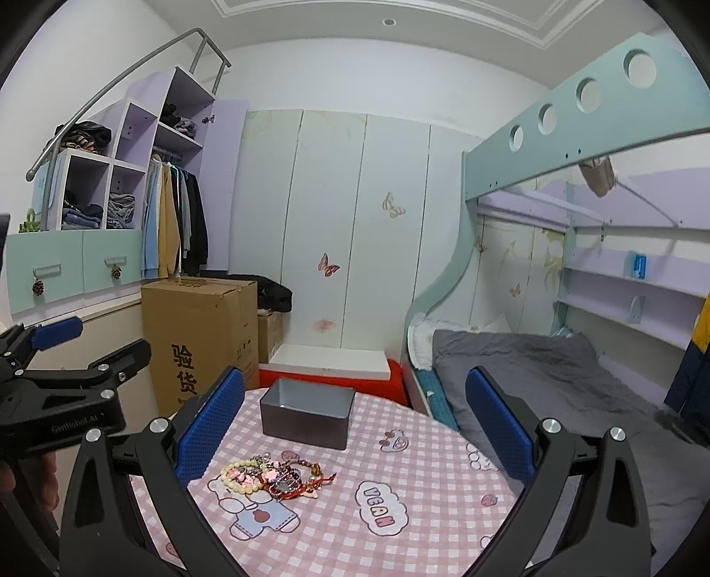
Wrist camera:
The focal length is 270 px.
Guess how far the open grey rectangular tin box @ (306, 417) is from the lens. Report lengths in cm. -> 37.8cm.
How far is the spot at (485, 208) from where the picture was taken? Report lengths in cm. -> 148.9cm.
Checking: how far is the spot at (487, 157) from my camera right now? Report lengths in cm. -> 114.7cm.
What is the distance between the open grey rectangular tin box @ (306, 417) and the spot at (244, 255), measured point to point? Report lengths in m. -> 1.383m.
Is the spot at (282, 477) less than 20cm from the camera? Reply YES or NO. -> NO.
